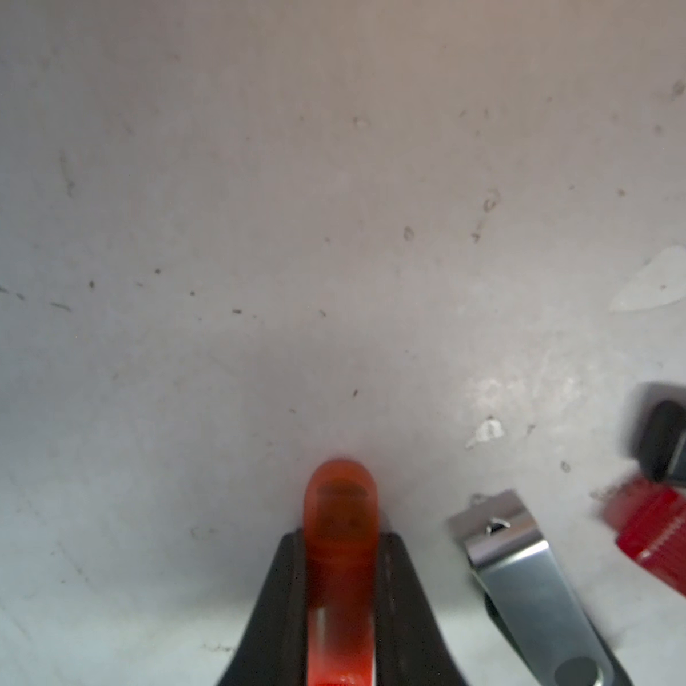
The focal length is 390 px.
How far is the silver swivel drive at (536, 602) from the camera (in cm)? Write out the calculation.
Actual size ≈ 2.0 cm
Edge pixels: (498, 626), (569, 583)
Size in pixels = √((569 - 498)² + (626 - 583)²) = 83 px
Depth = focal length · actual size / size in pixels = 390 · 2.0 / 83 = 9.4 cm
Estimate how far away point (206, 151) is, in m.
0.076
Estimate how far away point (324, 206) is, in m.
0.078
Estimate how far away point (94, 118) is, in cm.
7.6
